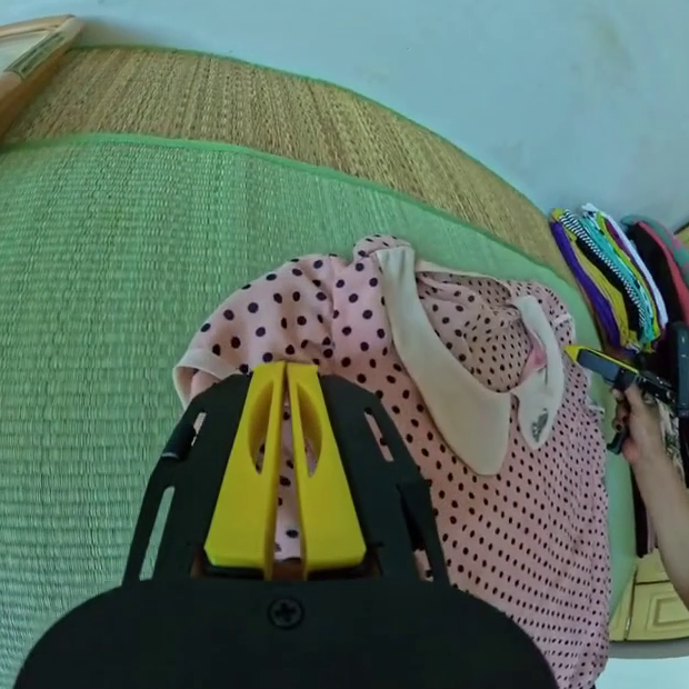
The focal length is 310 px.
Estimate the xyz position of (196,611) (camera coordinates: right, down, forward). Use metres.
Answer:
(-0.024, 0.047, 0.038)

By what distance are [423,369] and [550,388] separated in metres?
0.275

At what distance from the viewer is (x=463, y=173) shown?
1.891ft

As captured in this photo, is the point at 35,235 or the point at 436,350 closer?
the point at 35,235

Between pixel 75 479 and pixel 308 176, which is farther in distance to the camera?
pixel 308 176

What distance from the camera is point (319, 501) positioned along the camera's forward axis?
6.9 cm

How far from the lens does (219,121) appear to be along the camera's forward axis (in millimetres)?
289

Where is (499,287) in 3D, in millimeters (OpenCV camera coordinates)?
(221, -83, 419)

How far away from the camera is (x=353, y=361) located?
241mm

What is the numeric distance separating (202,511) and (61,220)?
0.821 ft

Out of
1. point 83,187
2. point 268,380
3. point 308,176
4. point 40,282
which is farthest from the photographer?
point 308,176

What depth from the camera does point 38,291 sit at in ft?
0.466

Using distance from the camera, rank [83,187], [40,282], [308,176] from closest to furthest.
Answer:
[40,282], [83,187], [308,176]

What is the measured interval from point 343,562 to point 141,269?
21.9 cm

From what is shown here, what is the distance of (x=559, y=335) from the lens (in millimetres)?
479

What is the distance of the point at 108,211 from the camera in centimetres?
18.8

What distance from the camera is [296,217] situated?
28.3cm

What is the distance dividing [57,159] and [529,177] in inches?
39.92

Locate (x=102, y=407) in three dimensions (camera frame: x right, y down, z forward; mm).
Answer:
(-142, 35, 145)

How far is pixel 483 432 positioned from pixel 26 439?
1.235 ft

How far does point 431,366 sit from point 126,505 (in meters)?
0.258

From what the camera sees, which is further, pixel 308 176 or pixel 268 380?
pixel 308 176

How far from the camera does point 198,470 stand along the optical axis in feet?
0.229
